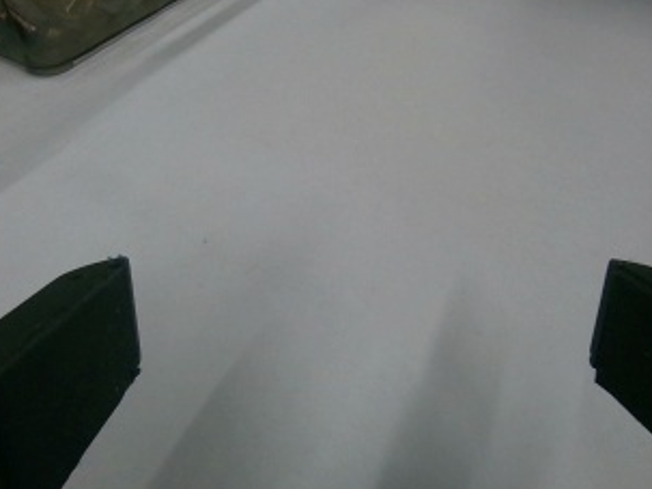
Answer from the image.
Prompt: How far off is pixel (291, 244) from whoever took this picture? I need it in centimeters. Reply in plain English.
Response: From the viewpoint of this photo, pixel (291, 244) is 15.4 cm away.

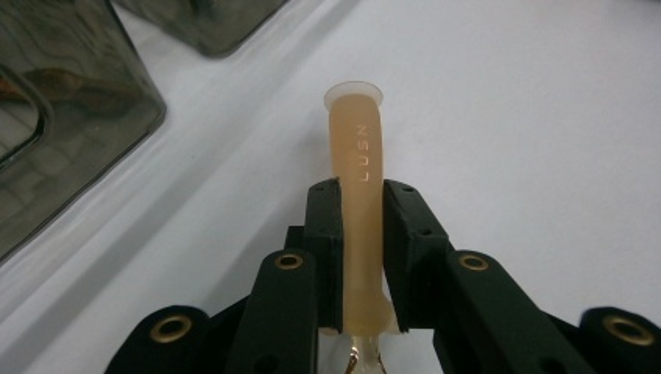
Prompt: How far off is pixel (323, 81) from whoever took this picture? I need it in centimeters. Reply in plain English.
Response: From the viewpoint of this photo, pixel (323, 81) is 15.2 cm away.

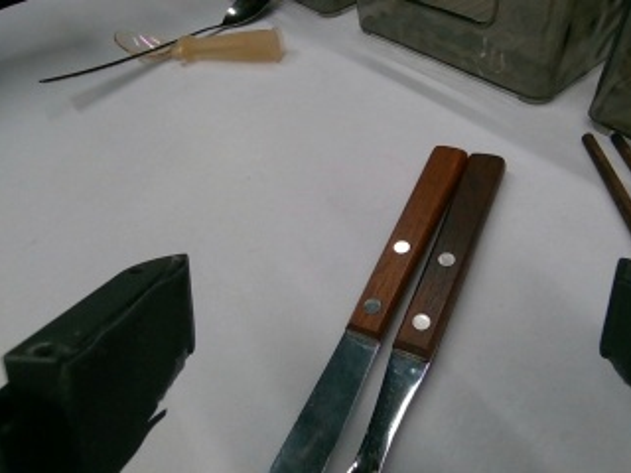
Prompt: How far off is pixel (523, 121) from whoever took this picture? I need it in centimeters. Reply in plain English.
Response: From the viewpoint of this photo, pixel (523, 121) is 20.2 cm away.

